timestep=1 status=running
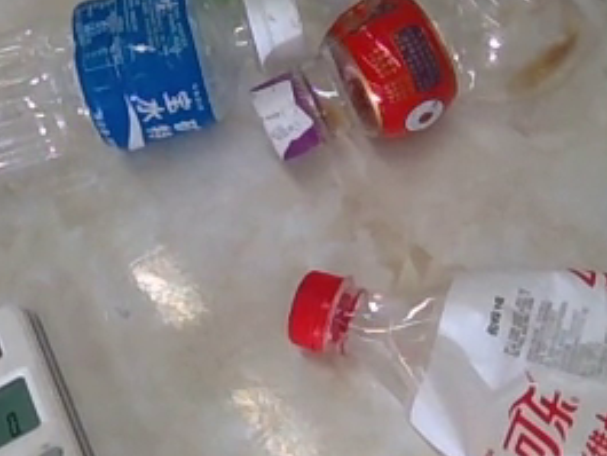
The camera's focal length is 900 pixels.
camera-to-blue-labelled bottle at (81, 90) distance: 35 centimetres.
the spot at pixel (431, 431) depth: 31 centimetres.
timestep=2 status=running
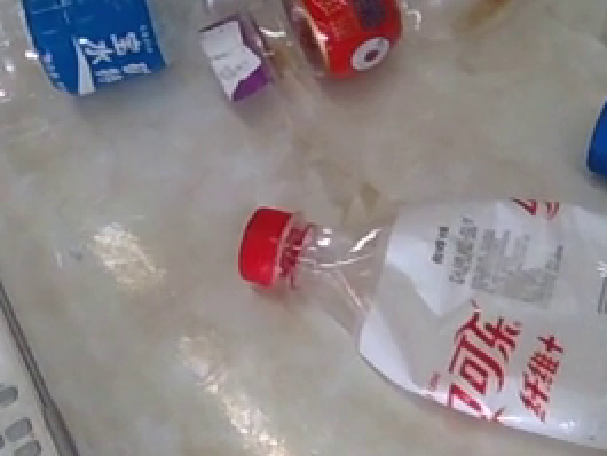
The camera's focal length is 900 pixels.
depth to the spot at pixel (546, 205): 32 centimetres.
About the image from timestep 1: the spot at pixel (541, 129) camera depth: 37 centimetres.
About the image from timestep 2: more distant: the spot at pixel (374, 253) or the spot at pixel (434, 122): The spot at pixel (434, 122).
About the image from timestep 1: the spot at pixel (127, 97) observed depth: 35 centimetres.
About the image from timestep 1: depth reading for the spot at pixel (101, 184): 39 centimetres.
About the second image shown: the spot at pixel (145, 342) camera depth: 35 centimetres.
